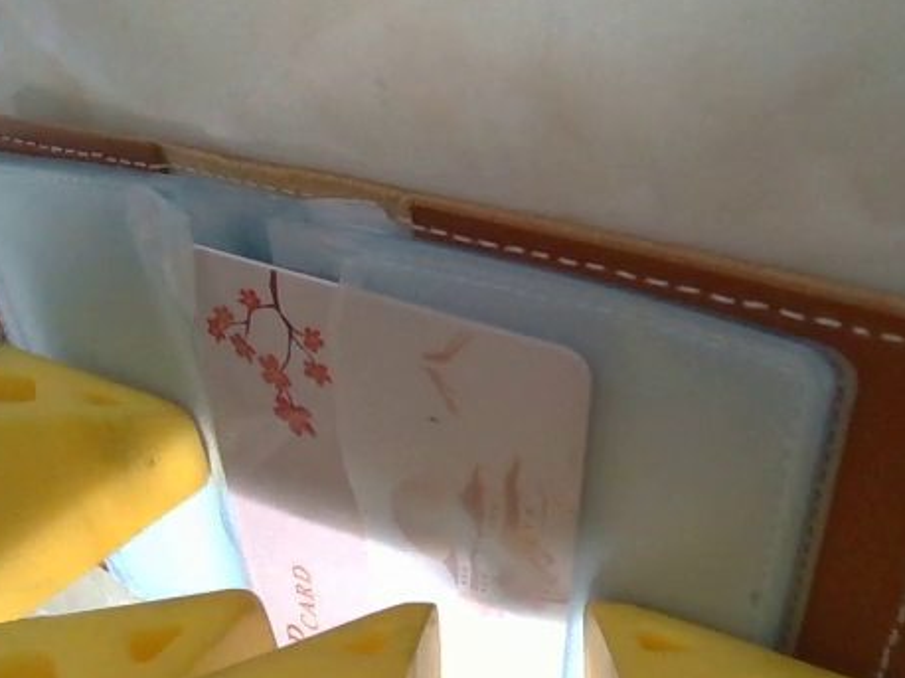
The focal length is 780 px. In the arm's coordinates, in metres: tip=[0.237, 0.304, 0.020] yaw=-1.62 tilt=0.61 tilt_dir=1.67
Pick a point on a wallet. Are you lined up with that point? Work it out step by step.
Wallet: pixel (807, 439)
Spot straight below the gripper: (534, 615)
Offset right in the image ≈ 0.025 m
Offset up in the image ≈ 0.036 m
Image right, in the arm's axes = (cos(yaw), sin(yaw)) = (cos(-1.62), sin(-1.62)) = (-0.049, -0.999)
Image up, in the arm's axes = (-sin(yaw), cos(yaw)) = (0.999, -0.049)
Move = offset right × image right + offset up × image up = 0.025 × (-0.049, -0.999) + 0.036 × (0.999, -0.049) = (0.035, -0.027) m
Target = tip + move = (0.237, 0.304) + (0.035, -0.027) = (0.272, 0.277) m
Distance to move = √(0.035² + (-0.027)²) = 0.044 m
Lined up (within 0.02 m)? 0.044 ≥ 0.02, so no
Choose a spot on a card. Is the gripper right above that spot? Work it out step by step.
Card: pixel (402, 443)
Spot straight below the gripper: (534, 615)
Offset right in the image ≈ -0.019 m
Offset up in the image ≈ 0.019 m
Image right, in the arm's axes = (cos(yaw), sin(yaw)) = (cos(-1.62), sin(-1.62)) = (-0.049, -0.999)
Image up, in the arm's axes = (-sin(yaw), cos(yaw)) = (0.999, -0.049)
Move = offset right × image right + offset up × image up = -0.019 × (-0.049, -0.999) + 0.019 × (0.999, -0.049) = (0.020, 0.018) m
Target = tip + move = (0.237, 0.304) + (0.020, 0.018) = (0.257, 0.322) m
Distance to move = √(0.020² + 0.018²) = 0.027 m
Lined up (within 0.02 m)? 0.027 ≥ 0.02, so no
